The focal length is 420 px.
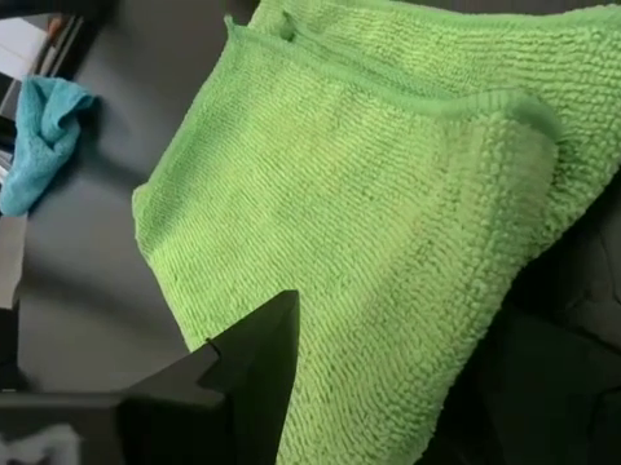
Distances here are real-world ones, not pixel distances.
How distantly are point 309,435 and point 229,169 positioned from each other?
12.0 centimetres

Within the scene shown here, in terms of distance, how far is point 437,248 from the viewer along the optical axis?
0.098m

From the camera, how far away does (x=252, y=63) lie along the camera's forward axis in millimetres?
200

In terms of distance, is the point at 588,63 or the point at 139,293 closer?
the point at 588,63

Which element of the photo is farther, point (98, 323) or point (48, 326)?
point (48, 326)

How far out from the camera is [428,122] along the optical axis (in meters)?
0.114

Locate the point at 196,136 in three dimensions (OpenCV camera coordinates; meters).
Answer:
(-0.056, -0.048, 0.212)

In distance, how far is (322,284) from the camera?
0.427 ft

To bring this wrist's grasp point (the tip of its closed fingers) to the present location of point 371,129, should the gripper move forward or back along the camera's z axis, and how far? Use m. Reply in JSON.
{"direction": "forward", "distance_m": 0.028}

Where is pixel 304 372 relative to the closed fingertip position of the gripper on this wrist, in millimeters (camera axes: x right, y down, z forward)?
(-20, 21, 12)

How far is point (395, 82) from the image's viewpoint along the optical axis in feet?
0.445

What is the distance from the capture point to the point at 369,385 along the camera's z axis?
0.104 meters

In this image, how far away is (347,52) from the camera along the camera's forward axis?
0.156m

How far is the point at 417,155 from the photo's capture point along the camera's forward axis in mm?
115

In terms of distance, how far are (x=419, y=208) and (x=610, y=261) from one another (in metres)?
0.044

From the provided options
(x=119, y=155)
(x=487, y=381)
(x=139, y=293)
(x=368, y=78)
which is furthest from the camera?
(x=119, y=155)

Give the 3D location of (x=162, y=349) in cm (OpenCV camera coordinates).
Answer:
(-7.4, 5.9, 21.5)

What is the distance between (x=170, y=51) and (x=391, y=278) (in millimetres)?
293

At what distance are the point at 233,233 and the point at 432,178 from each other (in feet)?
0.311

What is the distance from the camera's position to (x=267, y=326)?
0.082m

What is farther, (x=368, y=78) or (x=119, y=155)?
(x=119, y=155)

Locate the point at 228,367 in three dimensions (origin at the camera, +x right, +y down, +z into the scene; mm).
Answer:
(-13, 21, 66)

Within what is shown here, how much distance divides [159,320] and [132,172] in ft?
0.436

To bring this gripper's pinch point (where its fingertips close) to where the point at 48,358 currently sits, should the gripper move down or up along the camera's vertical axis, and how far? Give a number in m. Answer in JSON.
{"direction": "down", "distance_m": 0.076}

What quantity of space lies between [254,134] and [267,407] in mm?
134

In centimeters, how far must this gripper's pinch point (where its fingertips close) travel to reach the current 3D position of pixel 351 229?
3.0

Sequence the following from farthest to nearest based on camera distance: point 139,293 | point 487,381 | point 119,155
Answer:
point 119,155
point 139,293
point 487,381
